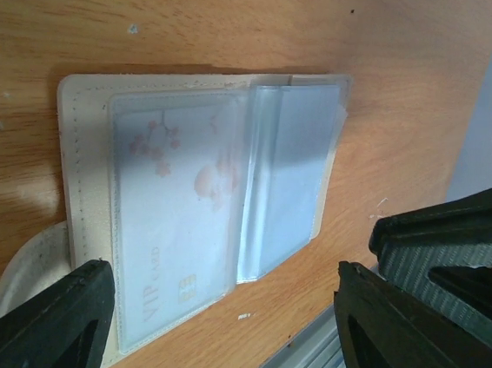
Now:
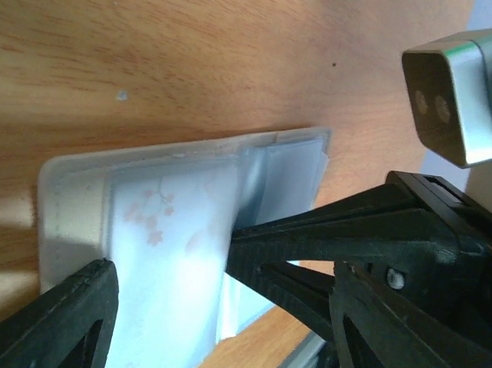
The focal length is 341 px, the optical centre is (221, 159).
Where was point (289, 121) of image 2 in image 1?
[304, 68]
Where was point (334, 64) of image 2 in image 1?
[352, 11]
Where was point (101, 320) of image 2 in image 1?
on the gripper
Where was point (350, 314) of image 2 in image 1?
on the gripper
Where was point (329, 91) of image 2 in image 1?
[348, 40]
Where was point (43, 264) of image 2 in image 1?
[71, 180]
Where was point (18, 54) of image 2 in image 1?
out of view
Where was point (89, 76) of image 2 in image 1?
[101, 9]
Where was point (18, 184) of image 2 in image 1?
[45, 104]
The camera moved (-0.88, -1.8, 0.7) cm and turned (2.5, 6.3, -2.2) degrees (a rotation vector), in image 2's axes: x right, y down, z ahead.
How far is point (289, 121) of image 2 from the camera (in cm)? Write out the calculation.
Same point in image 1: (304, 68)
Lens distortion: small
Without the rotation = (304, 68) rotated by (-2.5, -6.3, 2.2) degrees = (268, 88)
Shift in y = 88 − 121 = -33 px
Pixels from centre = 88 − 159 = -71 px
Depth = (focal length × move down − pixels from centre × move ahead) / shift = (341 × (-1.8) − (-71) × 0.7) / (-33) = (-613.8 − (-49.7)) / (-33) = -564.1 / (-33) = 17.1 cm
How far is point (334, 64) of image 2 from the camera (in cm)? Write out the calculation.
Same point in image 1: (352, 11)
Lens distortion: small
Without the rotation = (352, 11) rotated by (-2.5, -6.3, 2.2) degrees = (314, 37)
Shift in y = 37 − 64 = -27 px
Pixels from centre = 37 − 159 = -122 px
Depth = (focal length × move down − pixels from centre × move ahead) / shift = (341 × (-1.8) − (-122) × 0.7) / (-27) = (-613.8 − (-85.4)) / (-27) = -528.4 / (-27) = 19.6 cm
